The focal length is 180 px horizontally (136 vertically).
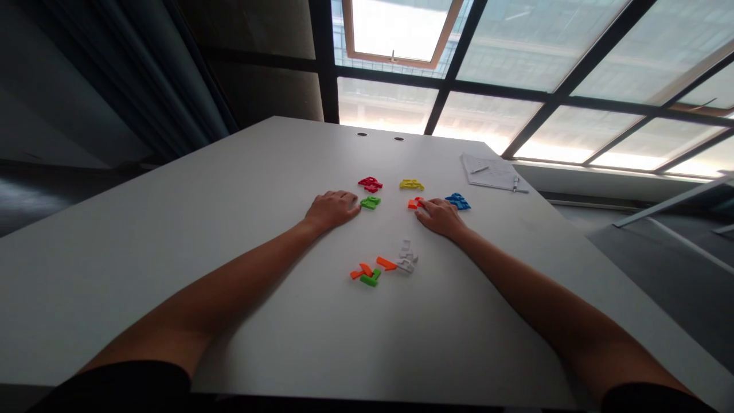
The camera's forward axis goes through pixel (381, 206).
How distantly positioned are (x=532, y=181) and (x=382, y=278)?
7.380ft

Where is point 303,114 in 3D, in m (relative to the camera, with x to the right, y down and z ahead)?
(-0.617, -0.963, 1.421)

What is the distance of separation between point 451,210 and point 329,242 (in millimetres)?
293

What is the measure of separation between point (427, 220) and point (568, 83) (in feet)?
6.11

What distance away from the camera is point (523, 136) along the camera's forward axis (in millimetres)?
1569

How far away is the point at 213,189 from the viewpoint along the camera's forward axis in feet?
3.13

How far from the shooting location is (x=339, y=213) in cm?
41.2

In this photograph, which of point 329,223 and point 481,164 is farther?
point 481,164

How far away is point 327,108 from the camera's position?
1414 mm

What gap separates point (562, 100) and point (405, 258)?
198.4cm

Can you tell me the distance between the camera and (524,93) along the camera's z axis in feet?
4.30

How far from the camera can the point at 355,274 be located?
325mm

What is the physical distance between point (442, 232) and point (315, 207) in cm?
30.2

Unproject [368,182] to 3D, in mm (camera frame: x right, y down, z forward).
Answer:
(-42, -97, 562)

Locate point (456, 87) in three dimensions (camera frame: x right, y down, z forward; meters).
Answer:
(0.521, -1.095, 1.243)

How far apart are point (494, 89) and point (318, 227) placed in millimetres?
1747

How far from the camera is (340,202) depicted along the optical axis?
0.43 meters

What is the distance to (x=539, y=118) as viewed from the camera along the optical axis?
147.4 cm

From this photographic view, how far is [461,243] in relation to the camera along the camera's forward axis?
38.7cm
